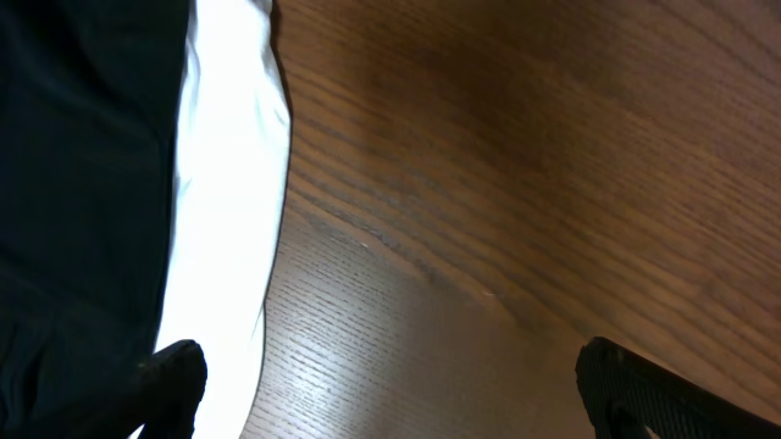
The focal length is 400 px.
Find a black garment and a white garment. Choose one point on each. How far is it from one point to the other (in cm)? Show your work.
Black garment: pixel (90, 50), depth ≈ 20.2 cm
White garment: pixel (234, 120), depth ≈ 21.8 cm
Offset in the image plane ≈ 7.6 cm
Depth offset = 21.8 - 20.2 = 1.6 cm
Distance = √(offset in the image plane² + depth offset²) = √(7.6² + 1.6²) = 7.8 cm
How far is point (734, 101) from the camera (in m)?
0.227
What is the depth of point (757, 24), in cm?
22.2
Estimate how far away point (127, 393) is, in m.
0.068
